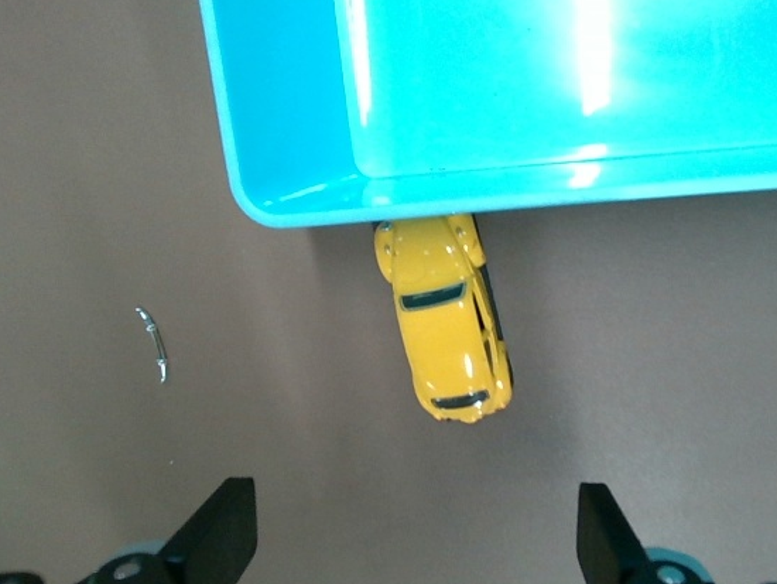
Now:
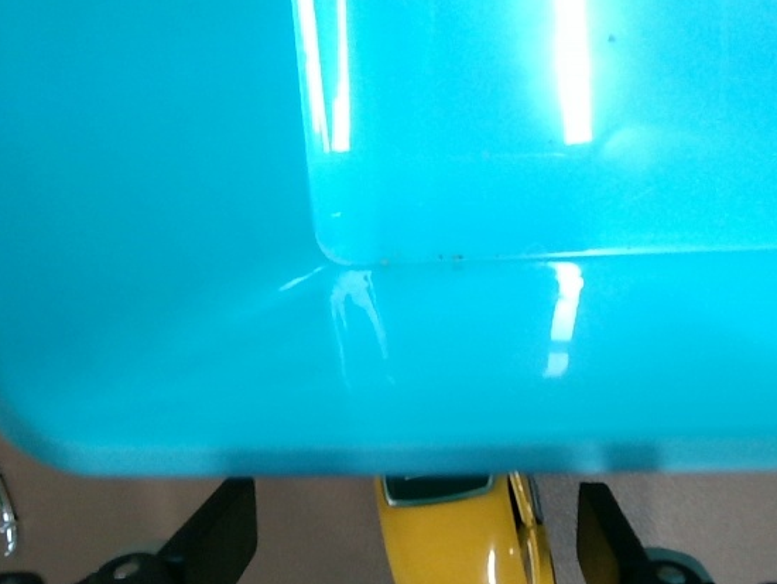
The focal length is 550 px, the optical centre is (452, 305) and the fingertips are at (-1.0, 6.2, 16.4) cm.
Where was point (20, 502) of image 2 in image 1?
[169, 346]
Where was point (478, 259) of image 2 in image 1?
[454, 171]
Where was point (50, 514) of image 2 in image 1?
[186, 352]
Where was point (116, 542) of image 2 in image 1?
[226, 356]
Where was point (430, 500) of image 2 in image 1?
[426, 307]
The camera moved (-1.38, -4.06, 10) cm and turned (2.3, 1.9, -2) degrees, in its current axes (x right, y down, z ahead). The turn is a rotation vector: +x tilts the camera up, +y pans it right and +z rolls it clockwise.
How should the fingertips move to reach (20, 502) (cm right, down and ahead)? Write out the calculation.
In image 1: (169, 346)
Lens distortion: small
With the camera's turn undone = (169, 346) rotated by (-2.3, -1.9, 2) degrees = (143, 359)
Parallax in y = 359 - 502 = -143 px
Pixels from centre = 359 - 305 = 54 px
Depth = (focal length × move down - pixels from centre × move ahead) / parallax = (550 × (-4.06) - 54 × 10) / (-143) = (-2233 - 540) / (-143) = -2773 / (-143) = 19.4 cm
Right of the camera ≈ -15.4 cm
Down from the camera ≈ 7.0 cm
From the fingertips = (right, down, depth) - fingertips = (-15.4, 7.0, 19.4) - (-1.0, 6.2, 16.4) = (-14.4, 0.8, 3.0) cm
Between the fingers? no
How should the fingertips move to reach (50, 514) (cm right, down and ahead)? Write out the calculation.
In image 1: (186, 352)
Lens distortion: small
With the camera's turn undone = (186, 352) rotated by (-2.3, -1.9, 2) degrees = (160, 365)
Parallax in y = 365 - 514 = -149 px
Pixels from centre = 365 - 305 = 60 px
Depth = (focal length × move down - pixels from centre × move ahead) / parallax = (550 × (-4.06) - 60 × 10) / (-149) = (-2233 - 600) / (-149) = -2833 / (-149) = 19.0 cm
Right of the camera ≈ -14.1 cm
Down from the camera ≈ 7.3 cm
From the fingertips = (right, down, depth) - fingertips = (-14.1, 7.3, 19.0) - (-1.0, 6.2, 16.4) = (-13.1, 1.1, 2.6) cm
Between the fingers? no
